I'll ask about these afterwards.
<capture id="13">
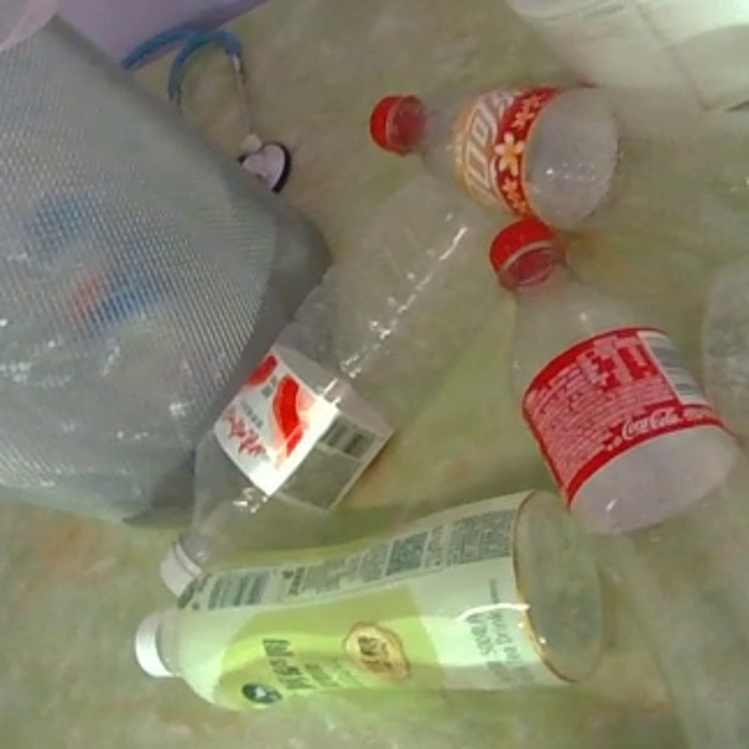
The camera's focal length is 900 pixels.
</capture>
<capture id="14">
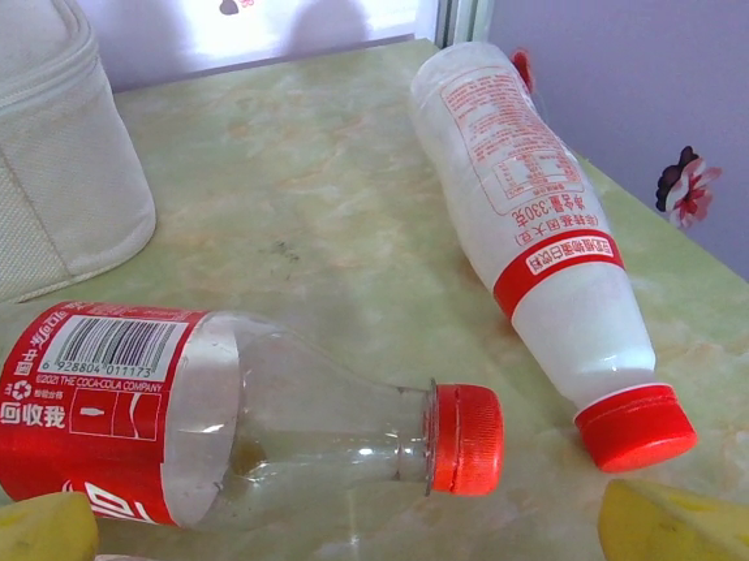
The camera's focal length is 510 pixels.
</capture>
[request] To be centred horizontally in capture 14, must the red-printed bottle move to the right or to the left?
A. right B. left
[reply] A.
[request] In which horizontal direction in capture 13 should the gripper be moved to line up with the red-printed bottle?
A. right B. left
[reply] A.
